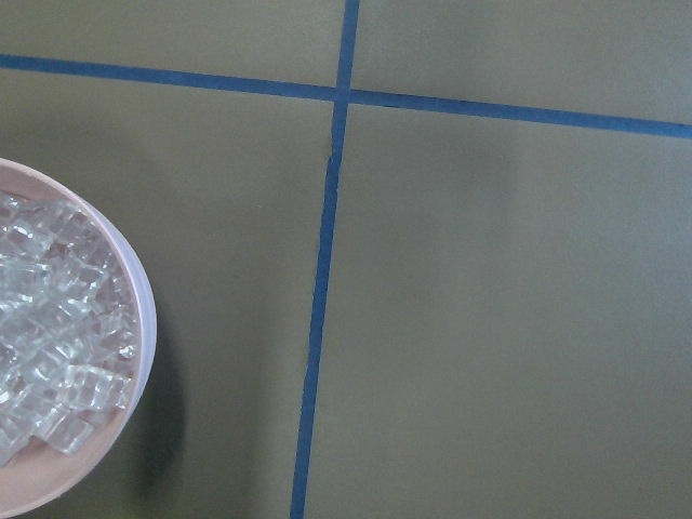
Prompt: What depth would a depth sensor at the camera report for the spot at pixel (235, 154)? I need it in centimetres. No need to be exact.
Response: 37

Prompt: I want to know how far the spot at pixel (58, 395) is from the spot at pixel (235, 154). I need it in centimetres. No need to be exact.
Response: 20

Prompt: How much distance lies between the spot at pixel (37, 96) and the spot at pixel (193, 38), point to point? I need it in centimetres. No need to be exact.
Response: 12

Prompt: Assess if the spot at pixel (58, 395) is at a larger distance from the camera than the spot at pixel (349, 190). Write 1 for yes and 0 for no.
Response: 0

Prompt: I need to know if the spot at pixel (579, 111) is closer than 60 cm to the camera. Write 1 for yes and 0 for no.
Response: 1

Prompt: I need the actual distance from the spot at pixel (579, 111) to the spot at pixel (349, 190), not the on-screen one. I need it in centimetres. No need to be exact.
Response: 18

